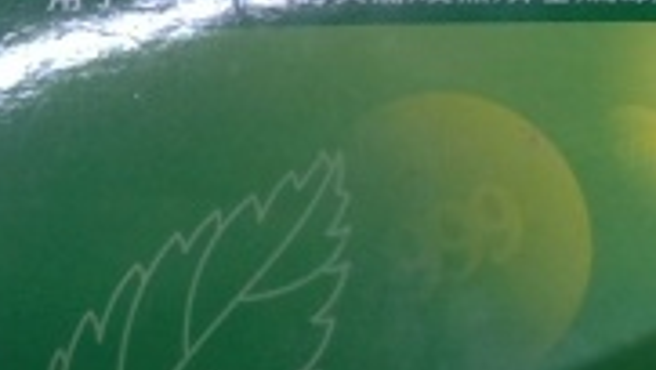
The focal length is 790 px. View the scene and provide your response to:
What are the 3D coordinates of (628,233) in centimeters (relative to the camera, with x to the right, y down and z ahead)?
(2.5, 0.4, 6.6)

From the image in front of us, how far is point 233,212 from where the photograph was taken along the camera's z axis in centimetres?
6.2

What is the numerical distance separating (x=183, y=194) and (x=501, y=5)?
0.104 feet

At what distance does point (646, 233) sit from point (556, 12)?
20mm

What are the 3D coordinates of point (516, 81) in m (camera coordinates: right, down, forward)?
(0.016, -0.009, 0.067)

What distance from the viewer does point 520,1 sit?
0.068 meters

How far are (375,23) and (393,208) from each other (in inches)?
0.62

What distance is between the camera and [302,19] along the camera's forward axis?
6.5 cm

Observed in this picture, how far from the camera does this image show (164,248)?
0.061m

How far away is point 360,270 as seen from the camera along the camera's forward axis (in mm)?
63

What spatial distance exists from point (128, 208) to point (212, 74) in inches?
0.49

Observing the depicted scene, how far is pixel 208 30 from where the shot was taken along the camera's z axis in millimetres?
64

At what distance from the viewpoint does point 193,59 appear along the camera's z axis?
6.3 centimetres

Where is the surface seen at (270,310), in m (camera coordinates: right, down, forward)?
(-0.004, 0.010, 0.061)

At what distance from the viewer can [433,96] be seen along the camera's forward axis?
0.216 feet

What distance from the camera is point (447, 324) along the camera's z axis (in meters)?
0.063
